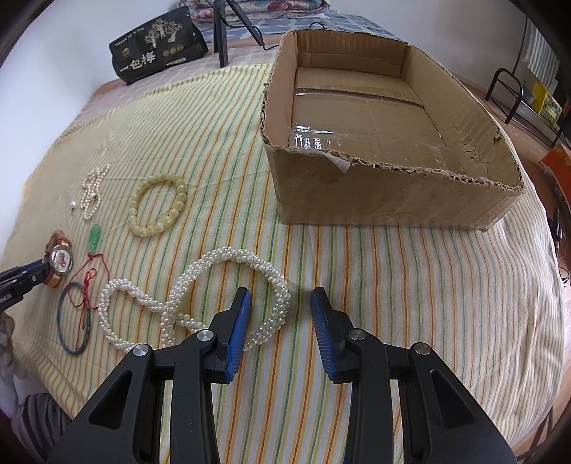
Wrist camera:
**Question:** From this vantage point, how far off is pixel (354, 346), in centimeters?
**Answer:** 7 centimeters

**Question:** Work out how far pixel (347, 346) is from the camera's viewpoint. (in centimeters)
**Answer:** 7 centimeters

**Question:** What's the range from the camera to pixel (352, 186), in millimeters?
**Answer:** 91 millimeters

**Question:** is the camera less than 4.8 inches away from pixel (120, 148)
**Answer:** No

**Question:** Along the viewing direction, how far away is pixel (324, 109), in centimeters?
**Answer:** 18 centimeters

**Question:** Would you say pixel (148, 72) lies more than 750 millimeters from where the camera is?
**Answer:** No

